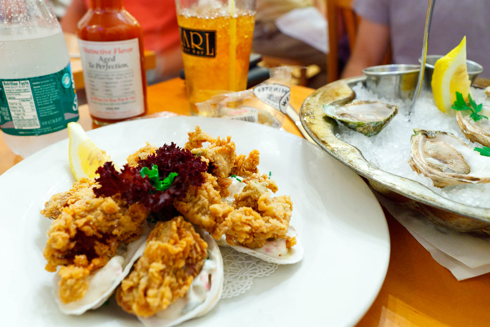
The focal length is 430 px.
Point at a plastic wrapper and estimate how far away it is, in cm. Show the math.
Location: (254, 101)
Edges: (200, 115), (290, 91)
Span in the image = √((290 − 200)² + (115 − 91)²) = 93 px
Real span ≈ 10.3 cm
Depth = focal length × real span ÷ span in the image = 430 × 10.3 ÷ 93 = 47.6 cm
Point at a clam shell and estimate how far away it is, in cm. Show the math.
Location: (98, 277)
Edges: (63, 313), (150, 231)
Span in the image = √((150 − 63)² + (313 − 231)²) = 120 px
Real span ≈ 7.1 cm
Depth = focal length × real span ÷ span in the image = 430 × 7.1 ÷ 120 = 25.4 cm
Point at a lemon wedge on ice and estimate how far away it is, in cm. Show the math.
Location: (450, 77)
Edges: (442, 112), (465, 36)
Span in the image = √((465 − 442)² + (112 − 36)²) = 79 px
Real span ≈ 7.8 cm
Depth = focal length × real span ÷ span in the image = 430 × 7.8 ÷ 79 = 42.5 cm
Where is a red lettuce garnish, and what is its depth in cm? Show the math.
Location: (145, 185)
Edges: (93, 190), (207, 167)
Span in the image = √((207 − 93)² + (190 − 167)²) = 116 px
Real span ≈ 7.5 cm
Depth = focal length × real span ÷ span in the image = 430 × 7.5 ÷ 116 = 27.8 cm
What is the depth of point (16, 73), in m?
0.38
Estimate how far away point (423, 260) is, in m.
0.32
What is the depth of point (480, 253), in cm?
30.7
